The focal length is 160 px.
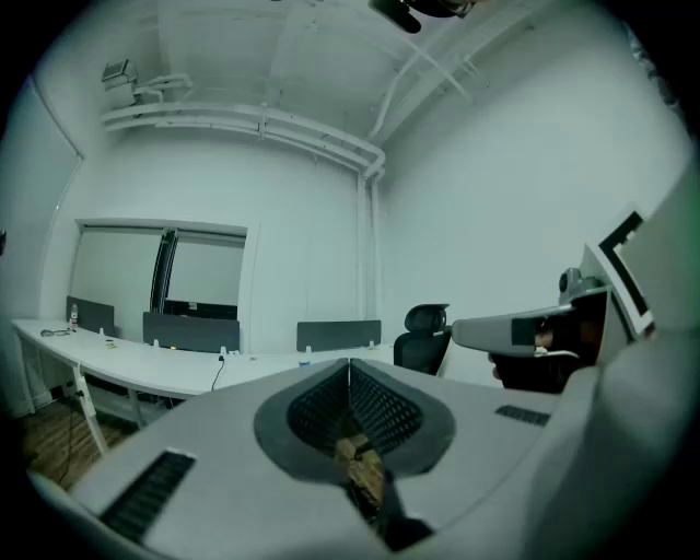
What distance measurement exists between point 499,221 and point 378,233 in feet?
3.911

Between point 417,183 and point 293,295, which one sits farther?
point 417,183

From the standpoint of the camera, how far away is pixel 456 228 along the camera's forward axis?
120.7 cm

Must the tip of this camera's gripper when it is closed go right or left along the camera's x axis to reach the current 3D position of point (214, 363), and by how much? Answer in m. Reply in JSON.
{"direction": "left", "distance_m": 0.819}

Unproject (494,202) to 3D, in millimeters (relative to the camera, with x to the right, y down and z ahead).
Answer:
(1052, -554, 921)

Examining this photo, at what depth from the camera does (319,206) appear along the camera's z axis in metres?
1.614

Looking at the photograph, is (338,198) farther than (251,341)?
Yes

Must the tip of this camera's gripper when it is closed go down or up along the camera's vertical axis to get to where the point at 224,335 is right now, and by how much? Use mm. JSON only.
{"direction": "down", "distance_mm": 356}

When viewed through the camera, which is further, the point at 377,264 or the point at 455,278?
the point at 377,264

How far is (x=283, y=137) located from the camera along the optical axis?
132.8 cm

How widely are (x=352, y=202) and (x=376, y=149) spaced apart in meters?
0.669

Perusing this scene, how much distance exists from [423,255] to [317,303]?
3.565 ft

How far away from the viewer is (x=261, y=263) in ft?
4.169

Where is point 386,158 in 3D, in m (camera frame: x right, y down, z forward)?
(0.526, -1.787, 2.108)

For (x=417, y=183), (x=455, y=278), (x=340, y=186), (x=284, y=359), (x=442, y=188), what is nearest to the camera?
(x=284, y=359)

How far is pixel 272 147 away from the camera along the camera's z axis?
144.6 cm

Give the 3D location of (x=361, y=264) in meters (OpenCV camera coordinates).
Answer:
(0.105, -0.144, 1.657)

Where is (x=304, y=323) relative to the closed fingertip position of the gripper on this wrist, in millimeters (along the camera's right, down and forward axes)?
(-374, 300, 1142)

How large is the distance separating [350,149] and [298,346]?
226.5 centimetres

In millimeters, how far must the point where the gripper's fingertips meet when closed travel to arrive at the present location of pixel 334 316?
1433

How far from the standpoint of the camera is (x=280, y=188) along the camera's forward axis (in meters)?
1.433

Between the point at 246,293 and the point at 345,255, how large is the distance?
0.971m

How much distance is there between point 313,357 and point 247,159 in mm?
1959

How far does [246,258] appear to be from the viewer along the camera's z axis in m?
1.206

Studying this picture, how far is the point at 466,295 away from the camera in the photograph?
1105mm

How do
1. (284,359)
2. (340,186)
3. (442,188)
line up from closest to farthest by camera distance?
(284,359), (442,188), (340,186)

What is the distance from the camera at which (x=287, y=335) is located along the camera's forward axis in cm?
127.5
